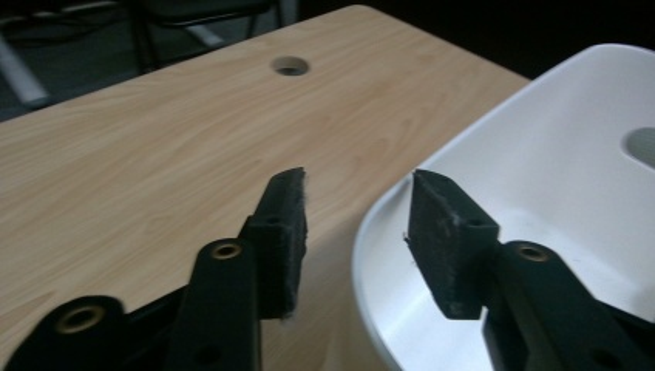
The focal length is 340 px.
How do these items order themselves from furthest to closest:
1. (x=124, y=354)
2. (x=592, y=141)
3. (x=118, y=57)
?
1. (x=118, y=57)
2. (x=592, y=141)
3. (x=124, y=354)

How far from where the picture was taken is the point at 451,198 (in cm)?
8.6

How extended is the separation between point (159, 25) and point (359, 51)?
0.693 m

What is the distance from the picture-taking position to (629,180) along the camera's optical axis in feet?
0.795

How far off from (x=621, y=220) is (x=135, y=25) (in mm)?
1165

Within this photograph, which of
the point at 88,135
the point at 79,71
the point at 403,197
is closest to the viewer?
the point at 403,197

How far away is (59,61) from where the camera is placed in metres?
1.411

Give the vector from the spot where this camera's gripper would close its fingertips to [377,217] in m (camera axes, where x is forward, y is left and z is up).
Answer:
(0.001, -0.007, -0.003)

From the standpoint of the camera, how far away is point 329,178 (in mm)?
307

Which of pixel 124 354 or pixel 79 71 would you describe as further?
pixel 79 71

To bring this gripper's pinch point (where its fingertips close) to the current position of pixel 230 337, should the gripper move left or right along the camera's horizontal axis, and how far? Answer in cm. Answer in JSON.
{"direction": "left", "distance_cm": 2.4}

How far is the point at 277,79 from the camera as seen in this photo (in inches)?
15.98

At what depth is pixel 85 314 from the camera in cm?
5.7

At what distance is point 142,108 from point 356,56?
280 millimetres

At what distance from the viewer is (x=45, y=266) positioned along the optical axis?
22.4cm

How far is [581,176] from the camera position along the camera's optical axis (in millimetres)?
260

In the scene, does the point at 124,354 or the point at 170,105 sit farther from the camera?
the point at 170,105

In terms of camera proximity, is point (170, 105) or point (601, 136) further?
point (170, 105)

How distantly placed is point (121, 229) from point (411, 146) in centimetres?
27.3

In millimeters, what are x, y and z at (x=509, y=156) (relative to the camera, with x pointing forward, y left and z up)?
(238, -129, 21)

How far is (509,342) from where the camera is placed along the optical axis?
0.220 ft

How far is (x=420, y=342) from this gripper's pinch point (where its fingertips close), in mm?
144

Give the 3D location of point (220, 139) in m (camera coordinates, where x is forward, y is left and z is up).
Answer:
(0.325, 0.104, 0.045)

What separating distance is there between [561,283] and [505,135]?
0.176 meters

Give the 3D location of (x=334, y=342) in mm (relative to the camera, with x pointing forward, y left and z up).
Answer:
(211, -4, -99)

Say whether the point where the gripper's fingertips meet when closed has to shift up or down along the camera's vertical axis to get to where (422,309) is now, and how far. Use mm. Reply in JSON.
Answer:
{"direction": "down", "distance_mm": 76}

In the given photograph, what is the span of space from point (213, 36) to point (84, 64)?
0.560m
